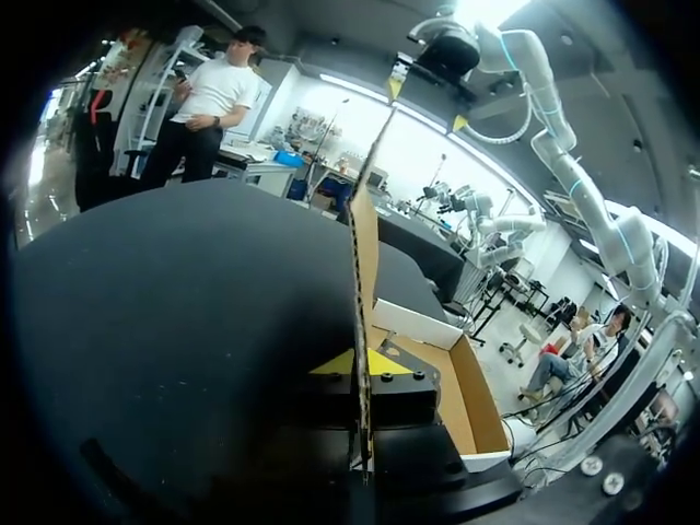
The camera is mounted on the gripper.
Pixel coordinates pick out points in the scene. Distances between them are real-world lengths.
How far is point (308, 293) from point (524, 240)?
Answer:
1.72m.
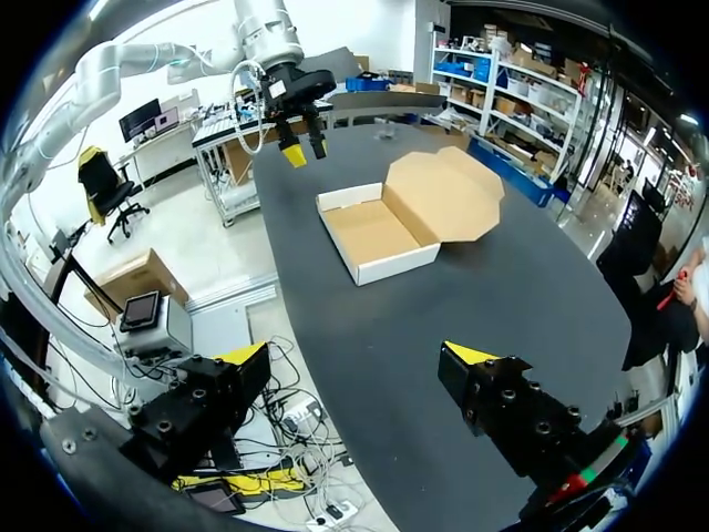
How far is point (537, 300) from point (356, 410)?
Answer:
0.35m.
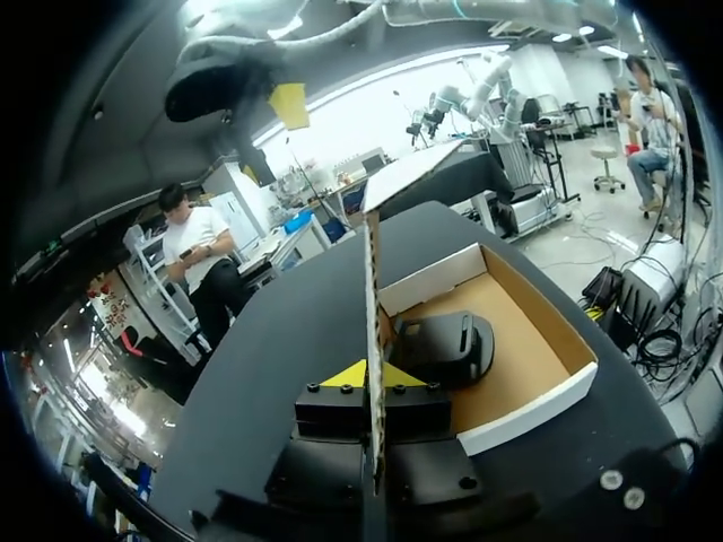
How far is point (321, 308) from point (236, 182)?
Answer:
4.58m.
